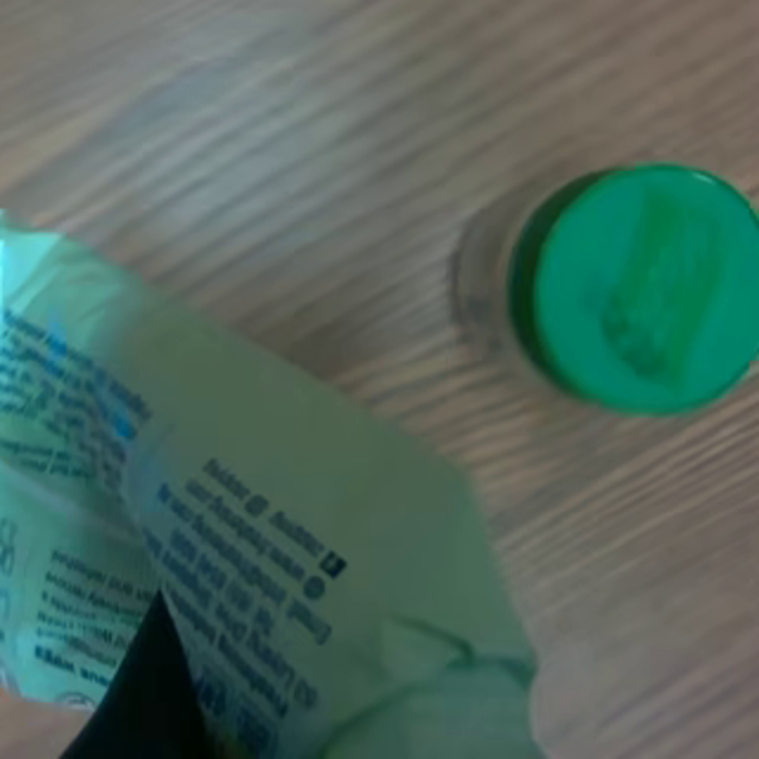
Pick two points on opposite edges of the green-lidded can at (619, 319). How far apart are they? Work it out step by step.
True span ≈ 6.1 cm
Edges: (619, 169), (619, 409)
Span in pixels = 409 - 169 = 240 px
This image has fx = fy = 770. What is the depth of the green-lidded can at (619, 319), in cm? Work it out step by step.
Depth = focal length * true span / span in pixels = 770 * 6.1 / 240 = 19.6 cm
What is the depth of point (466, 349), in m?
0.282
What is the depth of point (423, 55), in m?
0.273
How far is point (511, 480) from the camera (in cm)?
28.7
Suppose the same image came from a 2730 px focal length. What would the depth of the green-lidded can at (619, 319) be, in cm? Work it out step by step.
Depth = focal length * true span / span in pixels = 2730 * 6.1 / 240 = 69.4 cm
